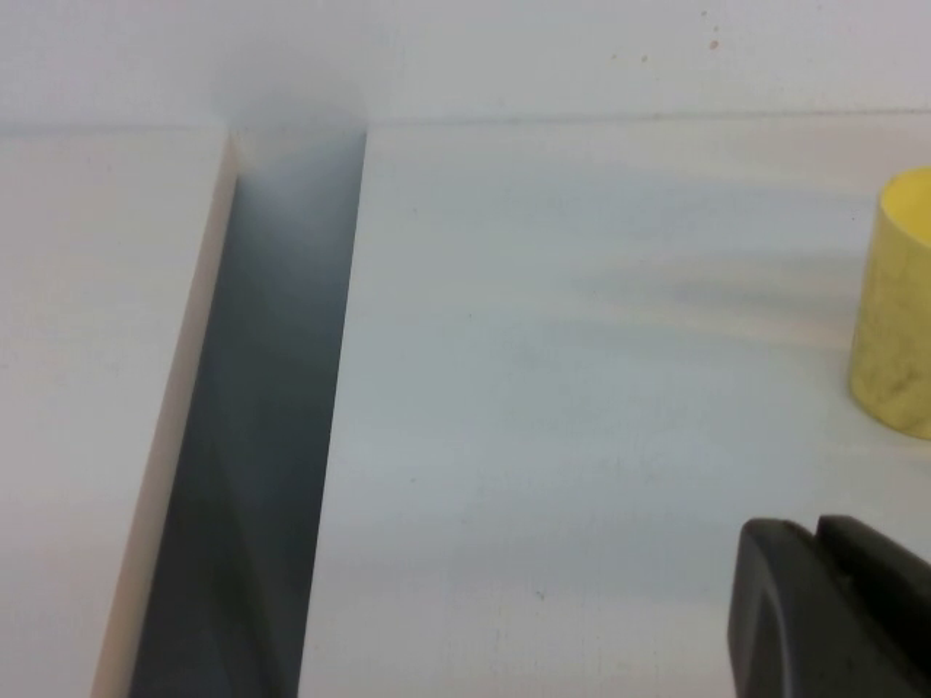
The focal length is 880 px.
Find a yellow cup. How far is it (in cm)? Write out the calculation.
Location: (898, 313)
Endpoints: (889, 181), (889, 426)
Span in pixels = 426 - 181 = 245 px
Actual span ≈ 9.4 cm
Depth = focal length * actual span / span in pixels = 880 * 9.4 / 245 = 33.8 cm
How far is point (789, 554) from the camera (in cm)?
9.8
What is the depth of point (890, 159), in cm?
54.0
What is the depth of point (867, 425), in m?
0.357
